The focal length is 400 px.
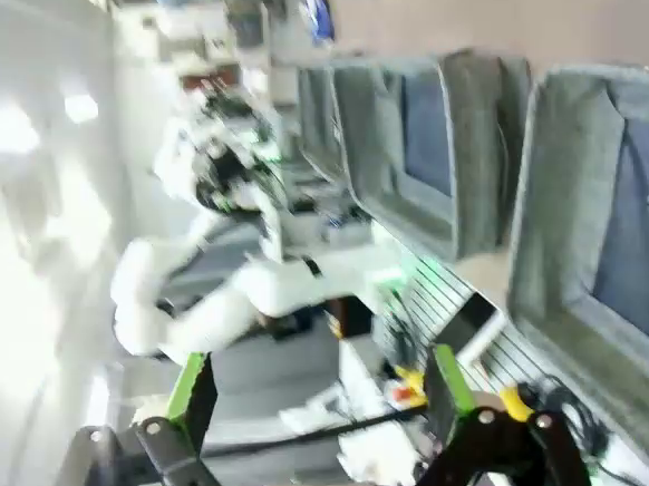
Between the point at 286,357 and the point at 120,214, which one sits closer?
the point at 286,357

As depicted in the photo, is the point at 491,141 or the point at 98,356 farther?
the point at 98,356

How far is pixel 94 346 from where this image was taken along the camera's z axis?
316.0 centimetres

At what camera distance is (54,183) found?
112.29 inches

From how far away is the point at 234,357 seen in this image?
396.6cm

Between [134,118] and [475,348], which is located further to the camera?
[134,118]

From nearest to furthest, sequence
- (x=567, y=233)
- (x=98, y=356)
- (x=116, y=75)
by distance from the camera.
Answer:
(x=567, y=233) < (x=98, y=356) < (x=116, y=75)

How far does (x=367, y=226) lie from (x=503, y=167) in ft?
7.137

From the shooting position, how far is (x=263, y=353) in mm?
4071

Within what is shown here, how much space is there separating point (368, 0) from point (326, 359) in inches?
152.13

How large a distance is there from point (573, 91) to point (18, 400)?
2787 millimetres

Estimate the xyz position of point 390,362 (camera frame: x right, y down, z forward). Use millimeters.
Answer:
(191, 343, 1106)

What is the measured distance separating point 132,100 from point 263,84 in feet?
12.072

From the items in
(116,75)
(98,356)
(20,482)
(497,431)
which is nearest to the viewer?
(497,431)

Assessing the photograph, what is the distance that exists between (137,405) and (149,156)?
10.899ft

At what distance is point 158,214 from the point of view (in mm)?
5302

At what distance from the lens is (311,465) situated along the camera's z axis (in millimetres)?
3176

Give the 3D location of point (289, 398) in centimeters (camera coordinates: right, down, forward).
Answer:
(-32.4, 146.4, 357.6)

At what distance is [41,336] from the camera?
7.517ft

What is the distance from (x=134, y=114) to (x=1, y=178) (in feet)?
10.214

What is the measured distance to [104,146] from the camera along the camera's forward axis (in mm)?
4275

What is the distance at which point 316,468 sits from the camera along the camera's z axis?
3.162 m

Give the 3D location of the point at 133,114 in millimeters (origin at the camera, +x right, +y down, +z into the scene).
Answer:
(-2577, -1748, 4812)
